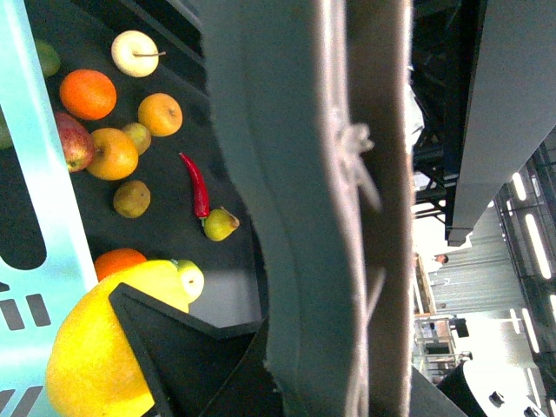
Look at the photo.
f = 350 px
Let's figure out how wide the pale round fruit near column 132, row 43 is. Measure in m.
0.08 m
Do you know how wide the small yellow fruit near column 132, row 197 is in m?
0.06 m
